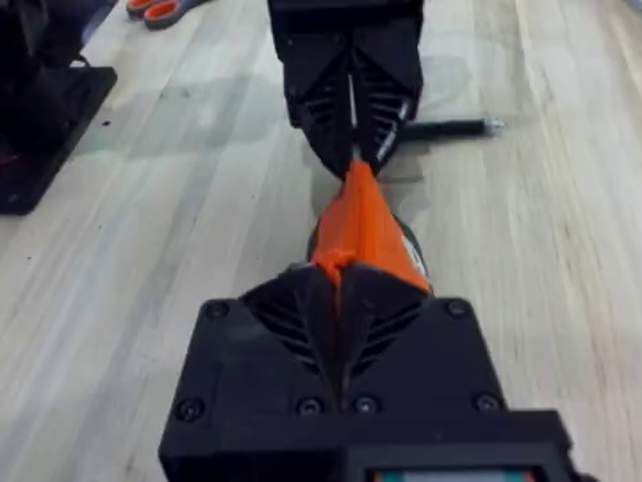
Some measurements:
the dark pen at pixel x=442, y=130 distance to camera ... 42.0 centimetres
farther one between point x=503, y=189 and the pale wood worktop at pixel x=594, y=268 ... point x=503, y=189
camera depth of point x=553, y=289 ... 32.3 centimetres
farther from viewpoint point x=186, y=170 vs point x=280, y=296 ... point x=186, y=170
